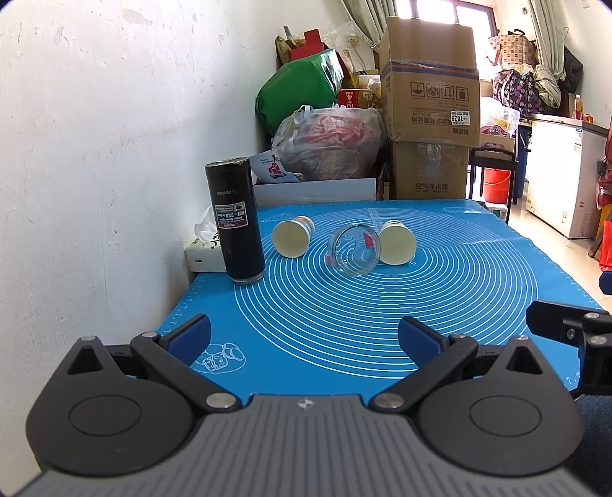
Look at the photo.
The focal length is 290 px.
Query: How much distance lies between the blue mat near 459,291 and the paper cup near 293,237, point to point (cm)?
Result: 29.4 centimeters
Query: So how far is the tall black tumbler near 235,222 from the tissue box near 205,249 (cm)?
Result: 11.4 centimeters
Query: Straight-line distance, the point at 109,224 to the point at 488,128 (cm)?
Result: 106.1 centimeters
